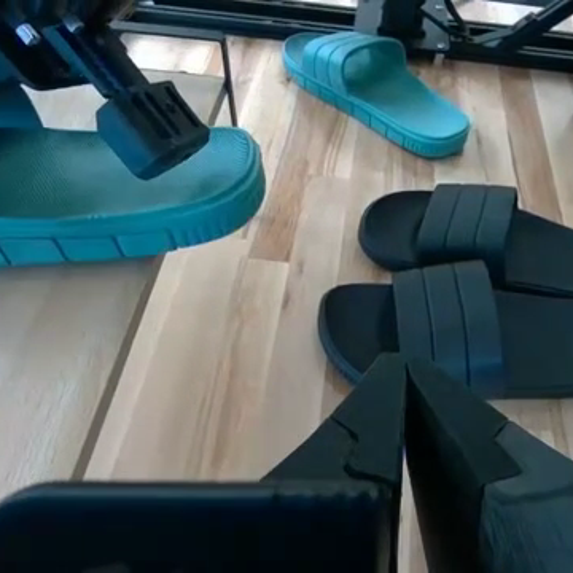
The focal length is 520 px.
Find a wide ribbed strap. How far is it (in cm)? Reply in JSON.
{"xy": [468, 212], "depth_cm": 44.1}
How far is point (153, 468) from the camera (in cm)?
34.2
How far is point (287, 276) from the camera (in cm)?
44.3
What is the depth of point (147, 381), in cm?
37.6
